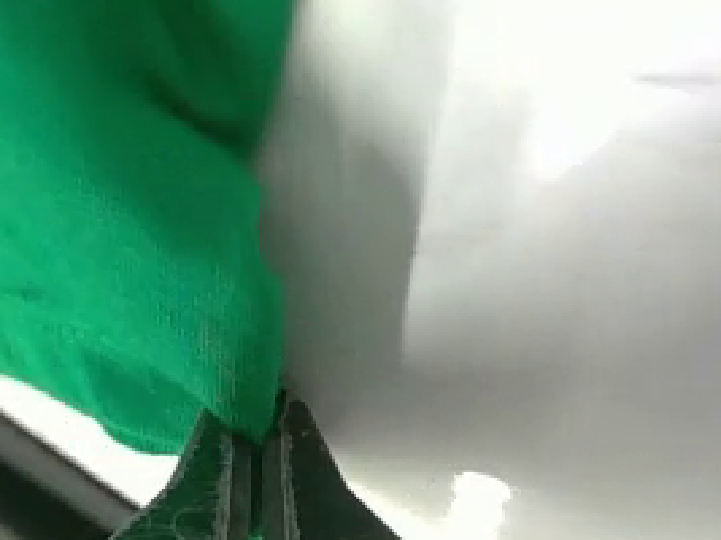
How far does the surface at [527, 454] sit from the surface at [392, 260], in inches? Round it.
About 1 in.

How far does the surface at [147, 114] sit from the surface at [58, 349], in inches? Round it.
About 2 in.

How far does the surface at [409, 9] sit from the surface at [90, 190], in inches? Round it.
About 2 in.

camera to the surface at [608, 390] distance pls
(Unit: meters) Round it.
About 0.12 m.

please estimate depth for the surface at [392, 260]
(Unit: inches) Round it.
About 5 in.

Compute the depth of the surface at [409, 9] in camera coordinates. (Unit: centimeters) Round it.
About 11 cm.

